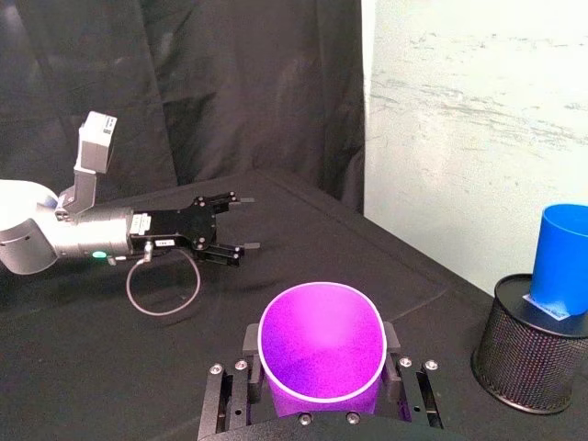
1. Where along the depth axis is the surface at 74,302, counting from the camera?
The camera is 49.3 centimeters from the surface at 74,302.
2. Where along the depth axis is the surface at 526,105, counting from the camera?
The camera is 62.3 centimeters from the surface at 526,105.
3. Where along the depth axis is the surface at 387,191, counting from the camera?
The camera is 103.3 centimeters from the surface at 387,191.
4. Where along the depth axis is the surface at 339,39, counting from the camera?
The camera is 87.0 centimeters from the surface at 339,39.
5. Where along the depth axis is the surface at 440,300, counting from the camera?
The camera is 46.8 centimeters from the surface at 440,300.
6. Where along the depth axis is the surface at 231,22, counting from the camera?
The camera is 75.4 centimeters from the surface at 231,22.
